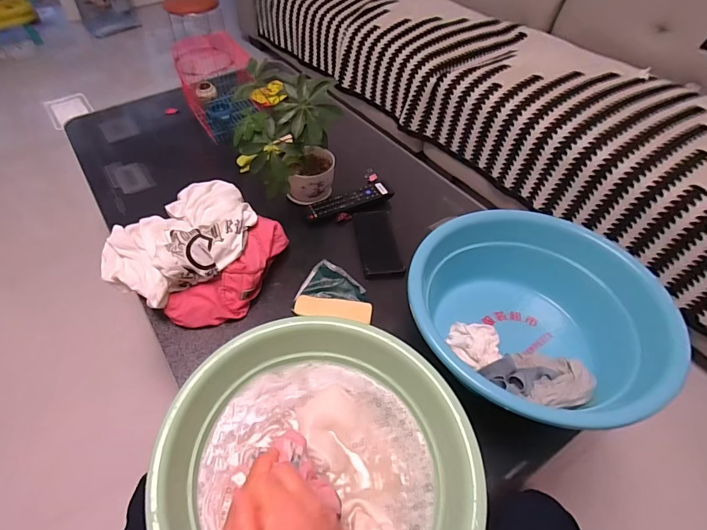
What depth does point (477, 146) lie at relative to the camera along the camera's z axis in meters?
1.398

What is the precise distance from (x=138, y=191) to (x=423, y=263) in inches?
27.18

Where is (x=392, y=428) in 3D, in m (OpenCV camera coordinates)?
(0.046, 0.208, 0.522)

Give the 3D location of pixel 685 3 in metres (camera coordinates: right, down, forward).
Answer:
(0.982, -0.784, 1.340)

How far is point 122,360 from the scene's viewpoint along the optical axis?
1.646 m

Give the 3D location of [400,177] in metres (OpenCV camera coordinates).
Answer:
(0.103, -0.203, 0.959)

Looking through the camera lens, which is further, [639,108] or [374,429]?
[639,108]

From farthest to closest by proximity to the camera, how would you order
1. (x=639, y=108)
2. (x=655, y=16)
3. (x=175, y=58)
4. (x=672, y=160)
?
1. (x=175, y=58)
2. (x=655, y=16)
3. (x=639, y=108)
4. (x=672, y=160)

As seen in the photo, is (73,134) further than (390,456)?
Yes

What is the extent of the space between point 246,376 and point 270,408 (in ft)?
0.174

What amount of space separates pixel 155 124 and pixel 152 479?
0.980 m

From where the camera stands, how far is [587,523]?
1580 millimetres

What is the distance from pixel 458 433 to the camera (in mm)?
474

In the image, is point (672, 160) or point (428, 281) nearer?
point (428, 281)

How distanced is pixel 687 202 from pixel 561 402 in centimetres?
73.8

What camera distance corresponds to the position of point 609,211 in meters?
1.151

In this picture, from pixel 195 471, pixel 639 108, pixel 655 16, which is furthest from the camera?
pixel 655 16

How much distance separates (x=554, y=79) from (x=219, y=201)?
110.5 cm

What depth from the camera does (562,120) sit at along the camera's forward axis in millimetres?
1213

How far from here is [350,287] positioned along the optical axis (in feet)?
2.370

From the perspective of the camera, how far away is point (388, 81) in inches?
62.47

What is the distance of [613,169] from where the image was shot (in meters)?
1.116

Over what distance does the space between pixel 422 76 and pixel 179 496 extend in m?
1.430
